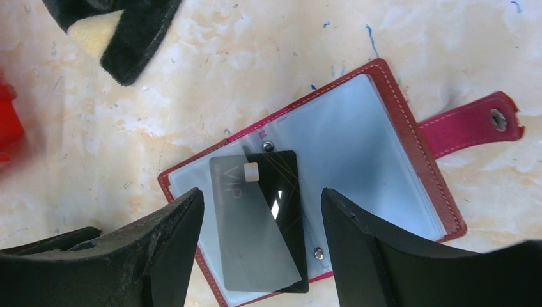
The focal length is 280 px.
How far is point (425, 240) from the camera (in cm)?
8.1
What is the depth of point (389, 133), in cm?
15.2
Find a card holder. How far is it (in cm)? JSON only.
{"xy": [349, 129], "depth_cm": 15.7}
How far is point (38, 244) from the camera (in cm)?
17.9
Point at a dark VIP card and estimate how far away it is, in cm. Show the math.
Location: (254, 178)
Opposite edges: (218, 229), (302, 220)
Size in pixels = sqrt((302 - 218)**2 + (229 - 220)**2) = 84 px
Actual size ~ 5.5 cm
Depth = focal length * actual size / size in pixels = 280 * 5.5 / 84 = 18.3 cm
